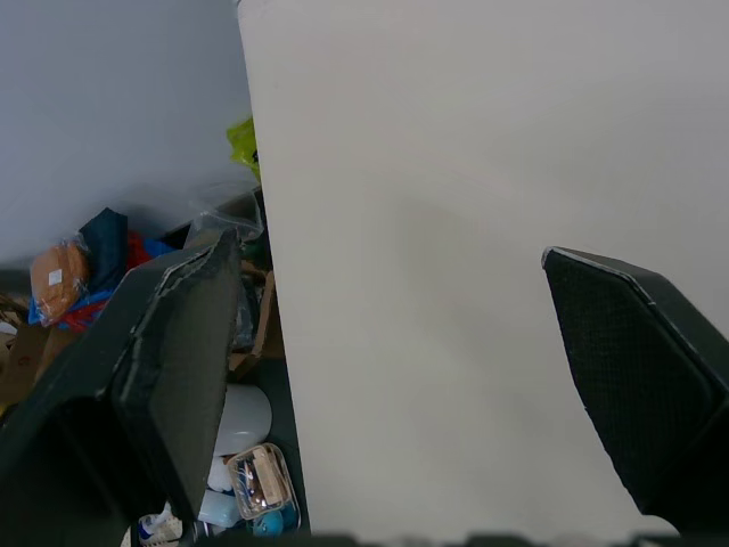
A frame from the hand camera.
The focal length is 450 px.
the surface at (163, 109) depth estimate: 79 centimetres
sensor-to-surface at (647, 349) distance: 7 centimetres
camera-to-surface at (191, 490) distance: 7 centimetres
nearer of the surface at (252, 446) and the surface at (153, 319): the surface at (153, 319)
the surface at (620, 267) depth: 8 centimetres
the surface at (644, 353) depth (from camera): 7 centimetres
line length the surface at (191, 490) to the surface at (153, 319): 3 centimetres
